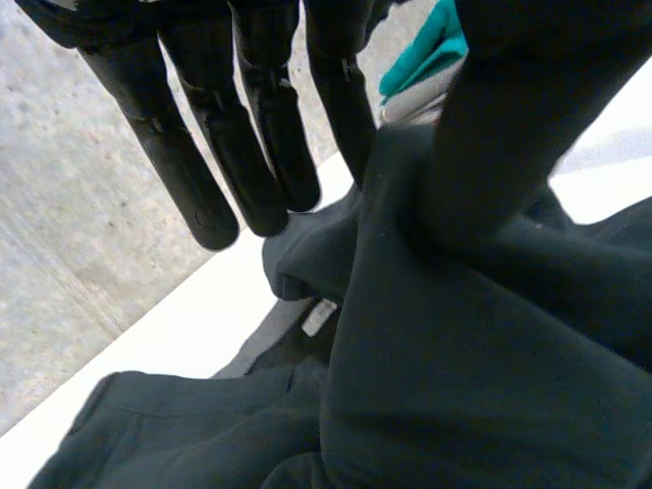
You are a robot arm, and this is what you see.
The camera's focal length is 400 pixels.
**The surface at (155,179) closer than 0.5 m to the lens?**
Nope

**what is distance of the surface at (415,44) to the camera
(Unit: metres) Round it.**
In this image, the depth of the surface at (415,44) is roughly 0.60 m.

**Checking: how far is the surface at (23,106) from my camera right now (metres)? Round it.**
From where the picture was taken, the surface at (23,106) is about 0.58 m away.

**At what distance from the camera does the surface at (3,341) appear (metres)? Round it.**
The z-distance from the camera to the surface at (3,341) is 0.55 m.

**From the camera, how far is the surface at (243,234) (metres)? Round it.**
The estimated depth of the surface at (243,234) from the camera is 0.79 m.

